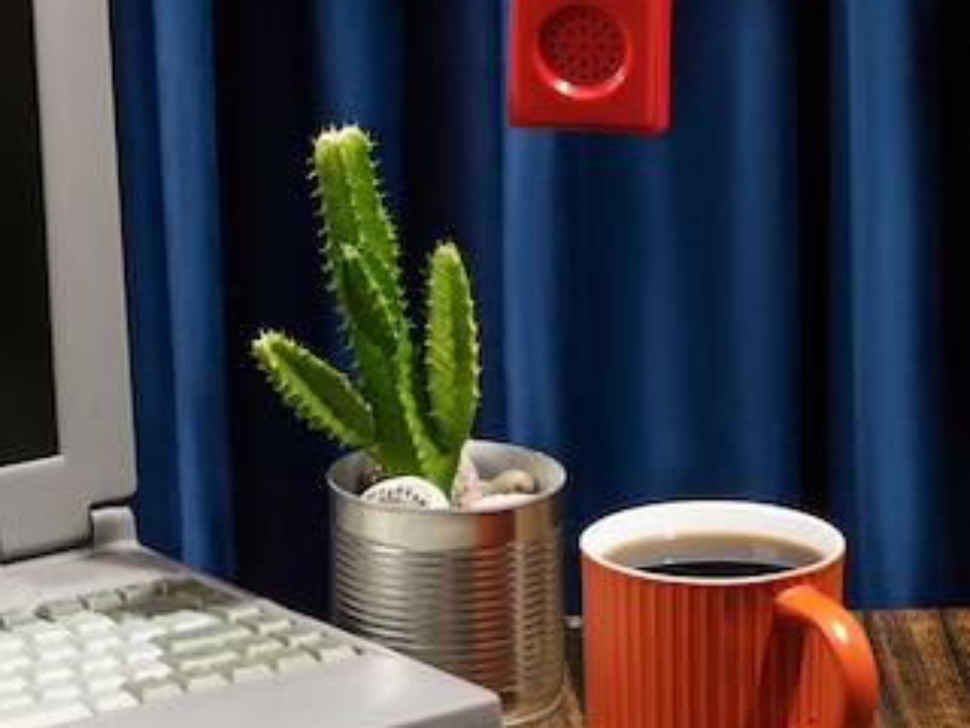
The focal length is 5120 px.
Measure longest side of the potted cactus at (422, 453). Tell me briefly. The span of the potted cactus at (422, 453) along its longest direction is 0.22 metres.
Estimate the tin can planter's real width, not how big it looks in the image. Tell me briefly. The width of the tin can planter is 0.09 metres.
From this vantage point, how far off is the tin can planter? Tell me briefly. In this image, the depth of the tin can planter is roughly 1.85 metres.
